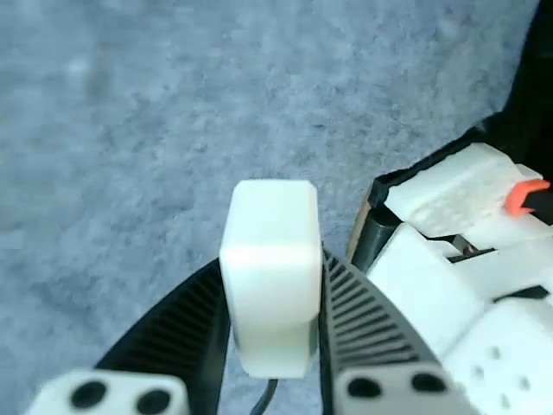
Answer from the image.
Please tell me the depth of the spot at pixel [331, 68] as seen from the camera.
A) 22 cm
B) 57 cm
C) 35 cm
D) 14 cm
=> D
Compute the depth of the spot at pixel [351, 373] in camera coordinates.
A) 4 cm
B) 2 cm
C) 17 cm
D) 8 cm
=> D
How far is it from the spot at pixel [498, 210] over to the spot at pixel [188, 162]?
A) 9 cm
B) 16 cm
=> B
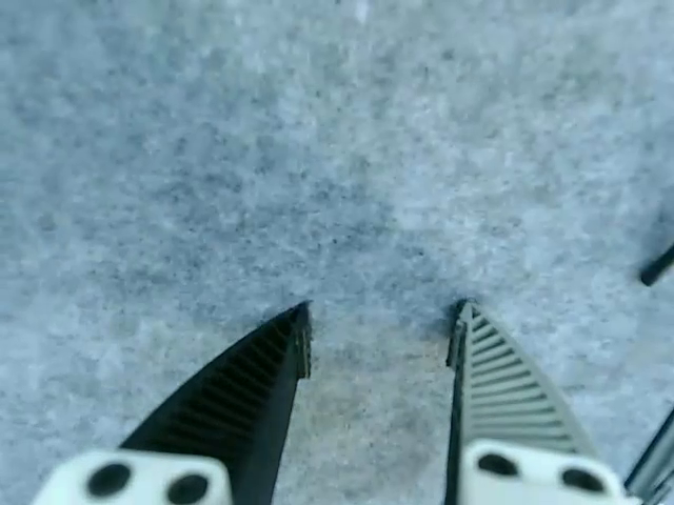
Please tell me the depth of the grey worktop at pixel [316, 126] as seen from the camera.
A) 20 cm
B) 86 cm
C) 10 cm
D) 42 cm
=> C
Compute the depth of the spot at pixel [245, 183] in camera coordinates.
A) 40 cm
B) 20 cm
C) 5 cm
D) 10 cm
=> D
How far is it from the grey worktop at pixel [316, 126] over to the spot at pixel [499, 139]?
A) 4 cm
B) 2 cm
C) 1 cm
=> A
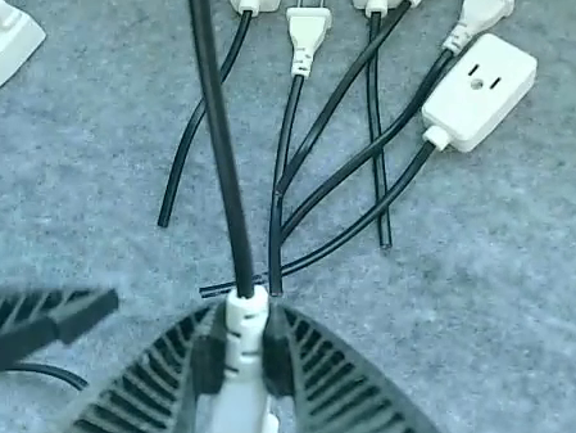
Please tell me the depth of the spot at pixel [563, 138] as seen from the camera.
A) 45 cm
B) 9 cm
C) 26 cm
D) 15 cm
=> C
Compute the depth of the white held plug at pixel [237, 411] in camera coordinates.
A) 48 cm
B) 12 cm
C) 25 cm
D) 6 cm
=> B
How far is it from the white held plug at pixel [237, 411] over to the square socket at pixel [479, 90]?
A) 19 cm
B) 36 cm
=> A
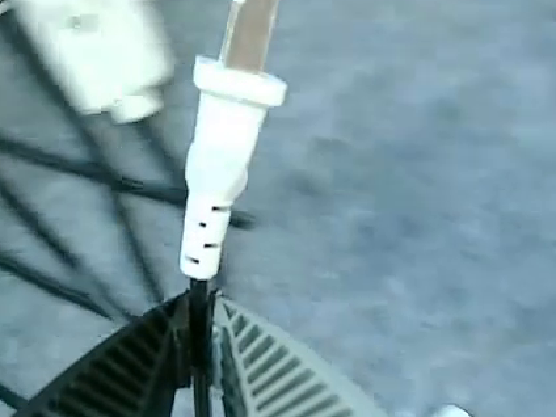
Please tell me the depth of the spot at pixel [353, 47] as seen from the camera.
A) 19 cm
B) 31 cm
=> A
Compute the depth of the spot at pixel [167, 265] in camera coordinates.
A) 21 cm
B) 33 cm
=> A
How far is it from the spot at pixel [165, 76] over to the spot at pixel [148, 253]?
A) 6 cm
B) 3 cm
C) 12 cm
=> A
